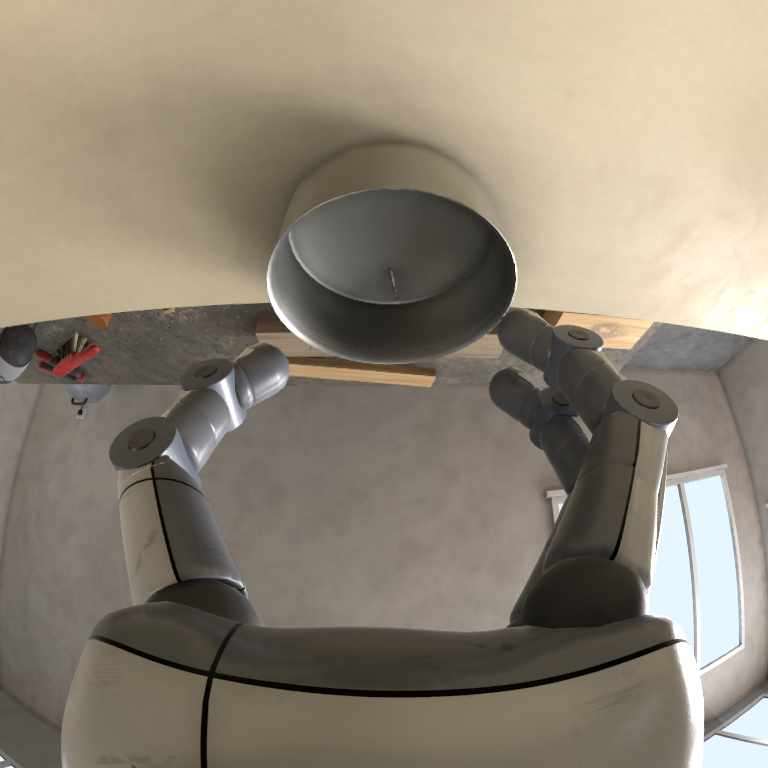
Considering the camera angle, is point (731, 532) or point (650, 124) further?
point (731, 532)

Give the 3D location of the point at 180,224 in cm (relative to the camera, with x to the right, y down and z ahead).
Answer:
(-10.2, -8.0, 15.2)

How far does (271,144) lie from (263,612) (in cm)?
193.2

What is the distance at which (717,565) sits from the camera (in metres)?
1.504

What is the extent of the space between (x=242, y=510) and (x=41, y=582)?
1660 mm

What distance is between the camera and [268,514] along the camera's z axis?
1760mm

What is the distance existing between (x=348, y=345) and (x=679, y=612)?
2595mm

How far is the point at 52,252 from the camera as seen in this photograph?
0.149 m

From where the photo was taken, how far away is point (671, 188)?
0.123m

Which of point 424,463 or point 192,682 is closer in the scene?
point 192,682

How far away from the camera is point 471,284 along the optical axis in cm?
18.3

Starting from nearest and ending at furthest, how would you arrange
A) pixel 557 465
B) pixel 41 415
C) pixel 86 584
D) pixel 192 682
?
1. pixel 192 682
2. pixel 557 465
3. pixel 86 584
4. pixel 41 415

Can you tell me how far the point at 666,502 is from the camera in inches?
69.06

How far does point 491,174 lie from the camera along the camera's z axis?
0.442 feet

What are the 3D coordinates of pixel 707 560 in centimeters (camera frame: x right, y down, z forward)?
(211.9, 115.6, 153.4)

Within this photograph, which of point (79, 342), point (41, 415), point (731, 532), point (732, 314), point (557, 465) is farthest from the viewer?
point (41, 415)

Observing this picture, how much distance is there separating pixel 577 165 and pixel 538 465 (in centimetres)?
202.9

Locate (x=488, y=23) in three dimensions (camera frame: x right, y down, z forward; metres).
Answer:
(0.035, -0.122, 0.077)

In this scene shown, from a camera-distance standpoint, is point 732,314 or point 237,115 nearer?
point 237,115

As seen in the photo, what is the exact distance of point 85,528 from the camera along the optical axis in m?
1.615

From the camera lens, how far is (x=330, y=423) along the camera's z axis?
2.022m

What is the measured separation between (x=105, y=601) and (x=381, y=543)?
168.7 cm

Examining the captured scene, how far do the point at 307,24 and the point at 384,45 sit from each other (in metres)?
0.028
